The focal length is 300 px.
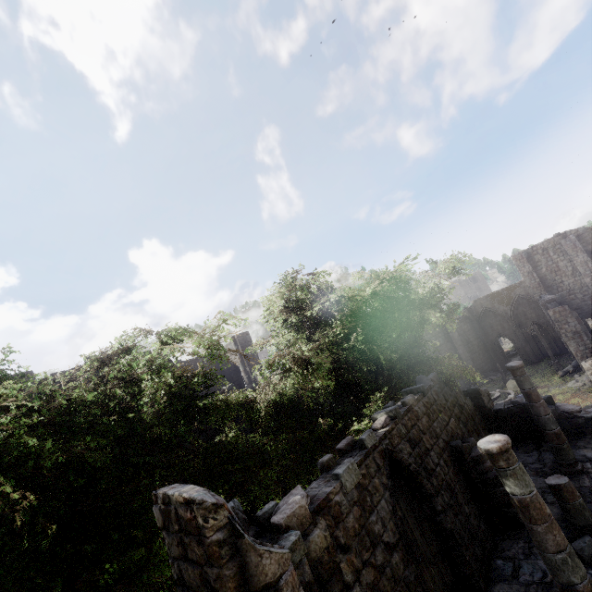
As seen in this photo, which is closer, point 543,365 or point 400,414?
point 400,414

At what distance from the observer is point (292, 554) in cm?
420

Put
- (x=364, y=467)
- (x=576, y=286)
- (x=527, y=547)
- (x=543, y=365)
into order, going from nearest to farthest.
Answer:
1. (x=364, y=467)
2. (x=527, y=547)
3. (x=543, y=365)
4. (x=576, y=286)

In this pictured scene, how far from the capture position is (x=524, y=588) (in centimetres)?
721

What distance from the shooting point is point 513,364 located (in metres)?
11.3

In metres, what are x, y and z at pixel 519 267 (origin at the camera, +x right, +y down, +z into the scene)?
(28.75, -3.63, 38.09)

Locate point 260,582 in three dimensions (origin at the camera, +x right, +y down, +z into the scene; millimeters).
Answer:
(-431, 3468, 3586)

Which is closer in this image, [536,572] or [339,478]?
[339,478]

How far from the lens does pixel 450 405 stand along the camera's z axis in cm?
1147

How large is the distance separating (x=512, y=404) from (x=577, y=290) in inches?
1272

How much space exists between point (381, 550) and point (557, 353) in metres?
43.5

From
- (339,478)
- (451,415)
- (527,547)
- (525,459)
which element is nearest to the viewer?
(339,478)

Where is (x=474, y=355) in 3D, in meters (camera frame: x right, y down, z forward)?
(23.51, 7.84, 38.88)

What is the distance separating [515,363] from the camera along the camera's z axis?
37.2 feet

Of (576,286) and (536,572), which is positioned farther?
(576,286)

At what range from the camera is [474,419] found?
41.8 feet

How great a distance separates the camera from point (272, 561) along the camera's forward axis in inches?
144

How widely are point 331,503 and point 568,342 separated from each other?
94.2 feet

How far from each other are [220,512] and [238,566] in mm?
634

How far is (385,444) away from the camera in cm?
753

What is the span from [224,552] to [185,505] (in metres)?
0.73

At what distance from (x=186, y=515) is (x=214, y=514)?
0.42m

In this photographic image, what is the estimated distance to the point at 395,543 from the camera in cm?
615
